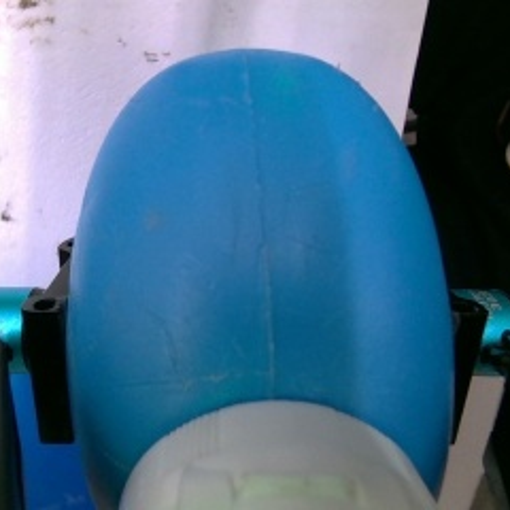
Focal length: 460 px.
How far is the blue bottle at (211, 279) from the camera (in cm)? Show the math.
Real size ~ 6.0 cm
Opposite edges: (71, 279), (443, 279)
Apparent size = 443 - 71 = 372 px
Depth = focal length * real size / apparent size = 460 * 6.0 / 372 = 7.4 cm
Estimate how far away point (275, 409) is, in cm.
6.1
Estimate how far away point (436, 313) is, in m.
0.071
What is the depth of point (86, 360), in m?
0.072
